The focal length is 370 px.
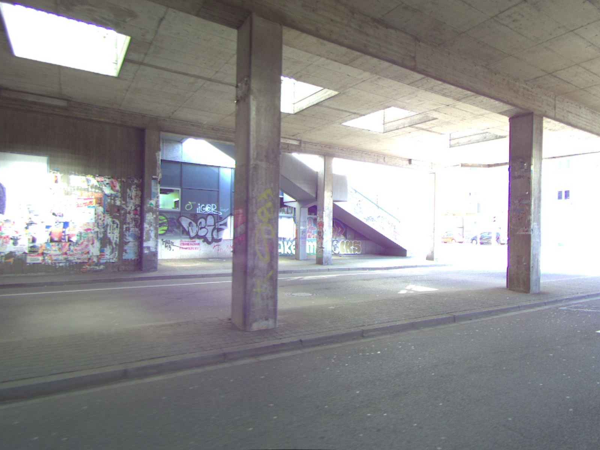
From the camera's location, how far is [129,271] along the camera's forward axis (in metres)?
11.4

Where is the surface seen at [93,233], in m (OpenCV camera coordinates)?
(-6.31, 0.25, 11.17)

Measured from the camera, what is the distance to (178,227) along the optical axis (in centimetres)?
1596

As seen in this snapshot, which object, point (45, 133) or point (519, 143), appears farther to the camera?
point (45, 133)

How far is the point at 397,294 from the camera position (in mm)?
7730

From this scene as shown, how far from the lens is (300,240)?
56.5ft

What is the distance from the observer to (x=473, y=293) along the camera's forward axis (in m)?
8.02

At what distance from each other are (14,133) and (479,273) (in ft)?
48.7

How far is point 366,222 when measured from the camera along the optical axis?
19278 mm

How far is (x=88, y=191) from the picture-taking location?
36.4 ft

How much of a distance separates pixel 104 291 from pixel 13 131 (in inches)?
222

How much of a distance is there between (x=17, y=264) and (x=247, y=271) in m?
8.99

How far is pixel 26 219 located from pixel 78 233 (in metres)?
1.34

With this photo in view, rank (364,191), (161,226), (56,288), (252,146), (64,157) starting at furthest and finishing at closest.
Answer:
(364,191) > (161,226) > (64,157) > (56,288) > (252,146)

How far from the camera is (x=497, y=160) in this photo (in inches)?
733

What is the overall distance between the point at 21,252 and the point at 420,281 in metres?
11.3

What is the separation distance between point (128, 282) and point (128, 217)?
9.37ft

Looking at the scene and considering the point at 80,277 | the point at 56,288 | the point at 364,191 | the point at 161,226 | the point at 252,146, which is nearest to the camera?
the point at 252,146

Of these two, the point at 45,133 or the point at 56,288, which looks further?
the point at 45,133

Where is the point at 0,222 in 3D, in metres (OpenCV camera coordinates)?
(-8.20, -0.06, 9.96)

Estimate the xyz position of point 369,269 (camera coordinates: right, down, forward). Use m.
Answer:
(2.64, 1.63, 14.11)

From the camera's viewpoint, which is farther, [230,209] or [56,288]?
[56,288]

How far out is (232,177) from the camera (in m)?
5.11
